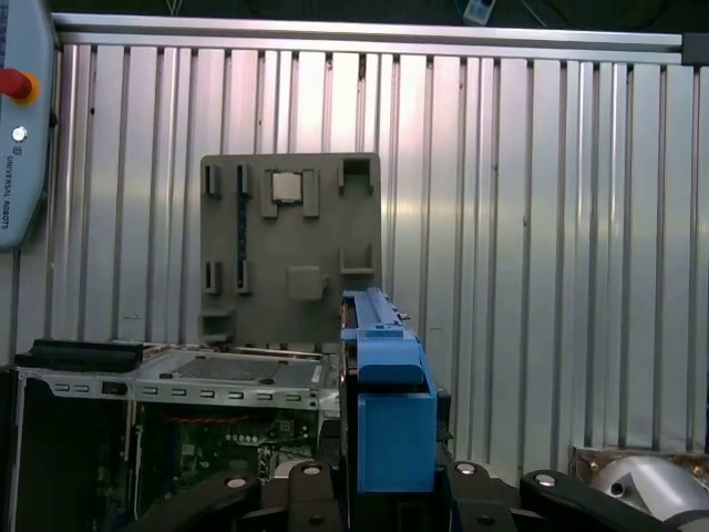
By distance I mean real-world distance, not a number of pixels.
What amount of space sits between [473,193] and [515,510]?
449 mm

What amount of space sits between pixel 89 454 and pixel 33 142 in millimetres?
346

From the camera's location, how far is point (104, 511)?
485 millimetres

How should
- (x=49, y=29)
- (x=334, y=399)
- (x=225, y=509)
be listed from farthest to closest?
1. (x=49, y=29)
2. (x=334, y=399)
3. (x=225, y=509)

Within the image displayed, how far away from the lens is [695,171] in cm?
51.8

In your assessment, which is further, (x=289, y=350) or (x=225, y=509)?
(x=289, y=350)

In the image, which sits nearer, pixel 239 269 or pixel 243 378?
pixel 243 378

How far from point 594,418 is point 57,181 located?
0.693 meters

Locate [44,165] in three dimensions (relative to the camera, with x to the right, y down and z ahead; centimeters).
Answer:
(-34.1, -11.7, 48.3)

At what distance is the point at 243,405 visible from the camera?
337 mm

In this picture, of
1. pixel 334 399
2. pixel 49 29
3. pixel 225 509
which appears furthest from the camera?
pixel 49 29

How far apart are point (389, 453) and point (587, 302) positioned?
47.9cm

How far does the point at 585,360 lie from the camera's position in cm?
51.3

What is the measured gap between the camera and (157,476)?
1.486 ft

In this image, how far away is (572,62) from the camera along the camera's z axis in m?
0.518

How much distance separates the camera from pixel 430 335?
20.15 inches

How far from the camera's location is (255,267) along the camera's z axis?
1.654ft

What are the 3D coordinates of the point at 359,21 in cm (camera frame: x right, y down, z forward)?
(2.3, -78.1, 136.5)

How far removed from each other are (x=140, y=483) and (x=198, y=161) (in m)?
0.349

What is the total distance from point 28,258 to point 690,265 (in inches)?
30.85

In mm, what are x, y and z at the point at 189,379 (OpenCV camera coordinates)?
(-128, 86, 346)

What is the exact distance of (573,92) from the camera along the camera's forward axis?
1.703 feet

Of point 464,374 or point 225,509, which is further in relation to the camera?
point 464,374
